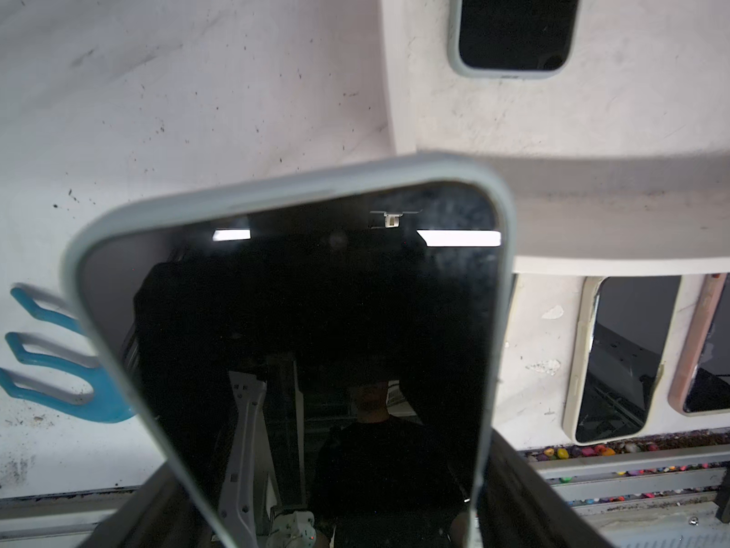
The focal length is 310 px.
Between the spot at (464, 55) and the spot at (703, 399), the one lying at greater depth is the spot at (703, 399).
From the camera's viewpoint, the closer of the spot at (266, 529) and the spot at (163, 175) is the spot at (266, 529).
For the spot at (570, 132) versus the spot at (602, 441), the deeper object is the spot at (602, 441).
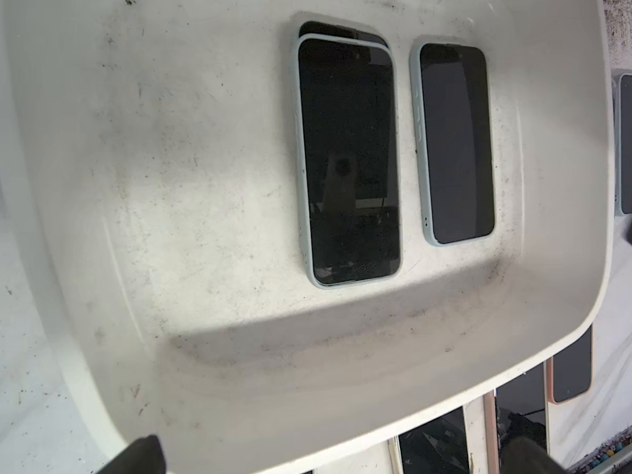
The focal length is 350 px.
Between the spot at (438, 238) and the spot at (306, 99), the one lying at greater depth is the spot at (438, 238).
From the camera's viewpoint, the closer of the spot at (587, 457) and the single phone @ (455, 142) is the single phone @ (455, 142).
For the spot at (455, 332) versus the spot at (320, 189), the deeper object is the spot at (455, 332).
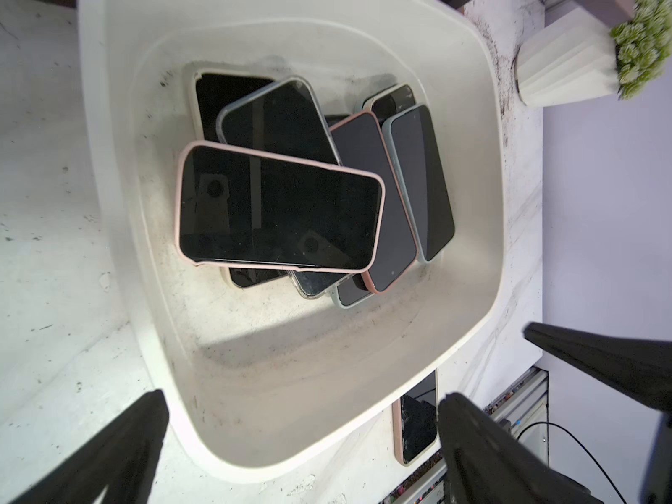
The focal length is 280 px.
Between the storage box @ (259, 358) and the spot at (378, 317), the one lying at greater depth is the spot at (378, 317).
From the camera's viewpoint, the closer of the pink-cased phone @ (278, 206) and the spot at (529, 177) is the pink-cased phone @ (278, 206).
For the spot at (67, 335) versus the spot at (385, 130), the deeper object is the spot at (385, 130).
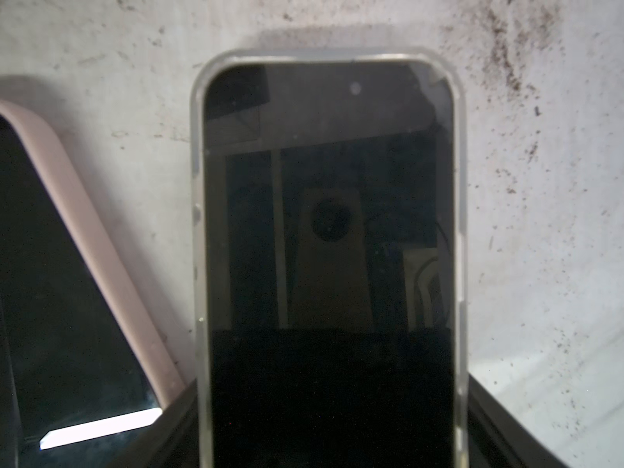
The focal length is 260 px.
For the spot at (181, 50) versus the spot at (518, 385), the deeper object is the spot at (518, 385).
